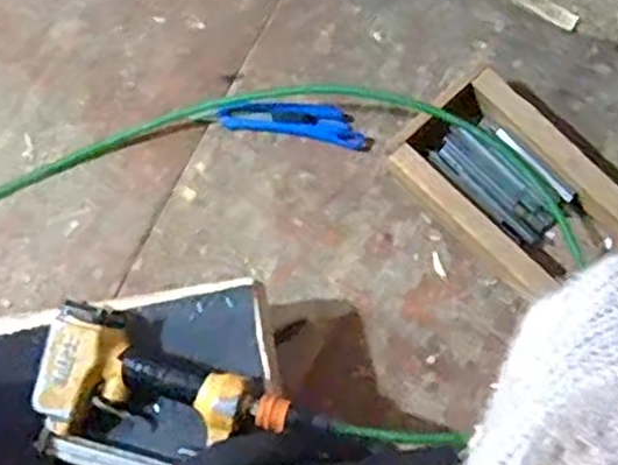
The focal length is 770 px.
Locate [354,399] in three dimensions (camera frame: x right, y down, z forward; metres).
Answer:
(0.045, 0.164, 0.754)

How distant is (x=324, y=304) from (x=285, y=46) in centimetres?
28.4

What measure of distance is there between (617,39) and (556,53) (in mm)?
75

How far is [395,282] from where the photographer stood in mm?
779

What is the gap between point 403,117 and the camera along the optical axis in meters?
0.800

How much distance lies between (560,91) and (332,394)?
0.393 metres

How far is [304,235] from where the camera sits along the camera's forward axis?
797 millimetres

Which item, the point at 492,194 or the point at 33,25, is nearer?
the point at 492,194

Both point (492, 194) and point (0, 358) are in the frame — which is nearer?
point (0, 358)

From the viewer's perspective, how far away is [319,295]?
2.563 ft

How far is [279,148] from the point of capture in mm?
814

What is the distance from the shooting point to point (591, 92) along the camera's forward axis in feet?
2.602

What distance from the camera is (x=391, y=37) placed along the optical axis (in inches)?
32.56

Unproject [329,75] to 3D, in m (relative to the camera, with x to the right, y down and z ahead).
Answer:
(0.023, -0.167, 0.823)

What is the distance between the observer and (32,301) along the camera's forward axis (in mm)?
802

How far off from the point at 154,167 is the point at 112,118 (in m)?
0.070

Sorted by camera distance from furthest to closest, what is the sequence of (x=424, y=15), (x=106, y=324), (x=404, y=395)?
(x=424, y=15) → (x=404, y=395) → (x=106, y=324)

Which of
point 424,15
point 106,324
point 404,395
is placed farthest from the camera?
point 424,15

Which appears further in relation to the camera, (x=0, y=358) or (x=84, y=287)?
(x=84, y=287)

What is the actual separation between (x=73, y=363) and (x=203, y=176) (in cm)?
26.3

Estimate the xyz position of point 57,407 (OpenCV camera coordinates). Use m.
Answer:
(-0.200, 0.140, 0.630)

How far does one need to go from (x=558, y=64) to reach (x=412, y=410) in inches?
15.35

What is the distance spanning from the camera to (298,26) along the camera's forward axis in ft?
2.774
